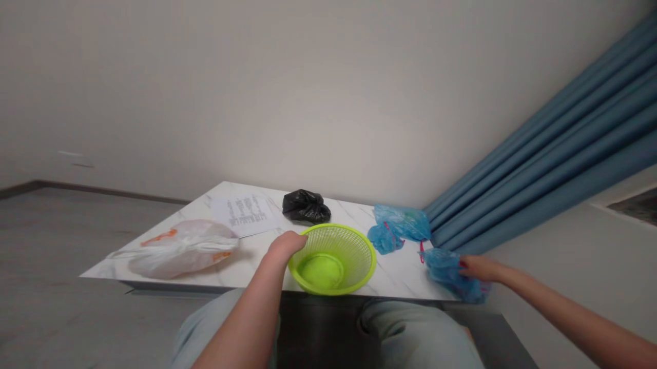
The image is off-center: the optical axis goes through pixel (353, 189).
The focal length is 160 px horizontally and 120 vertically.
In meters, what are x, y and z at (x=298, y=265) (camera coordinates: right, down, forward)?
(-0.201, 0.370, 0.591)

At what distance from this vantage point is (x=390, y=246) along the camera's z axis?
73.0 centimetres

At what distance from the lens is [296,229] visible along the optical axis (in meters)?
0.756

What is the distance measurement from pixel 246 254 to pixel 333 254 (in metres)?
0.326

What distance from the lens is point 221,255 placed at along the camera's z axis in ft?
1.517

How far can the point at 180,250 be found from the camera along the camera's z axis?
0.373 m

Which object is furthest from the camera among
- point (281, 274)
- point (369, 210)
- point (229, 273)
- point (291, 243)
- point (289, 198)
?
point (369, 210)

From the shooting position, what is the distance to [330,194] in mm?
1689

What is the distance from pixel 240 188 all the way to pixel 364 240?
0.768 meters

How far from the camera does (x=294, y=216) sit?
0.716 m

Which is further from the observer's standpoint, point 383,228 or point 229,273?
point 383,228

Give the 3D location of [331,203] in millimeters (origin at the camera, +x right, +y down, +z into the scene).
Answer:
(-133, 114, 1006)

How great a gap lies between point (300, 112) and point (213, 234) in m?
1.896

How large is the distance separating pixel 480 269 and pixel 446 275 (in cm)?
31.6

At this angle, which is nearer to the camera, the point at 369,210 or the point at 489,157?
the point at 489,157

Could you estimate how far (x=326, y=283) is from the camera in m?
0.578

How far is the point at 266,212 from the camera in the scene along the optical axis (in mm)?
776

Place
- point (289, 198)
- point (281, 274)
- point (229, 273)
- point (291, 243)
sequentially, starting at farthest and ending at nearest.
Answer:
point (289, 198) → point (229, 273) → point (291, 243) → point (281, 274)

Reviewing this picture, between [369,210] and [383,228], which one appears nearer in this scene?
[383,228]

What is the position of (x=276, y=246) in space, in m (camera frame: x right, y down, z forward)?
(-0.166, 0.163, 0.350)

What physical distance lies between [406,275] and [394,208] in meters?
0.407

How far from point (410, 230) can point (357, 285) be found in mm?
528

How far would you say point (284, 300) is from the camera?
1.928 ft
